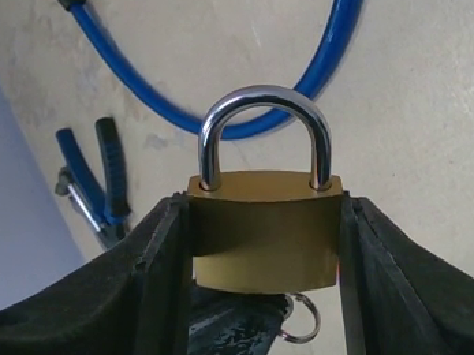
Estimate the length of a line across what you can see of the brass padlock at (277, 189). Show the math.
Actual span ≈ 3.9 cm
Edge pixels: (187, 189), (343, 189)
Apparent span = 343 - 187 = 156 px
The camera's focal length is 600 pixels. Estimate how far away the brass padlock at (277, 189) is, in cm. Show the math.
Distance from the camera = focal length * actual span / apparent span = 600 * 3.9 / 156 = 15.0 cm
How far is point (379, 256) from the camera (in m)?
0.108
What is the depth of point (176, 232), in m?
0.130
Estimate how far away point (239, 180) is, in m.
0.157
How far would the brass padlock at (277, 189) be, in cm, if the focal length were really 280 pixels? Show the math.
Distance from the camera = focal length * actual span / apparent span = 280 * 3.9 / 156 = 7.0 cm
